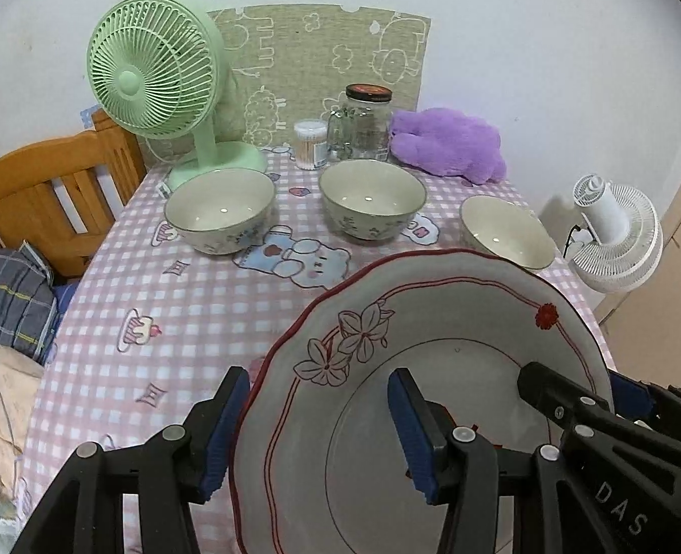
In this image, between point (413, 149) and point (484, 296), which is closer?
point (484, 296)

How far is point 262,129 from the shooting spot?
21.01 inches

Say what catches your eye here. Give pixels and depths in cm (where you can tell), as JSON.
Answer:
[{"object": "cotton swab box", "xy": [308, 137], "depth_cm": 45.4}, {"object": "white fan", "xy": [619, 238]}, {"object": "wooden chair", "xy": [38, 192]}, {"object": "purple plush", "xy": [446, 141], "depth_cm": 48.1}, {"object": "pink checked table", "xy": [214, 304], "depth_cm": 30.7}, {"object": "green fan", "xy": [154, 71], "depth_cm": 24.3}]

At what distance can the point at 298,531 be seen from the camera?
80 millimetres

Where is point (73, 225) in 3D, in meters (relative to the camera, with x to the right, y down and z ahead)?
(-0.718, -0.154, 0.603)

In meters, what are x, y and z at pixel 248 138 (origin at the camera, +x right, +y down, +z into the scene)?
(-0.174, -0.273, 0.543)

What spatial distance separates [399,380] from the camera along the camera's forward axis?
0.110m

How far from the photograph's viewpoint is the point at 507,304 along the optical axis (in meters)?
0.128

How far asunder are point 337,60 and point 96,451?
582 mm

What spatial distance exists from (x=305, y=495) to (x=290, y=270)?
27.2 cm

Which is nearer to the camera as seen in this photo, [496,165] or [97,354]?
[97,354]

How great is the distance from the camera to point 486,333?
0.433 feet

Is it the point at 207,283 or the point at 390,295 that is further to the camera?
the point at 207,283

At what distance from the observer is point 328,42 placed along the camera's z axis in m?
0.418

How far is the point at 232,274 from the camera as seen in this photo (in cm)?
33.6

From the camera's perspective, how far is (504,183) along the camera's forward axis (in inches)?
21.39

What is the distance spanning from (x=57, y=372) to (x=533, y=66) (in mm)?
912

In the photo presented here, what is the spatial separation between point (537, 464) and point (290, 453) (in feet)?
0.259
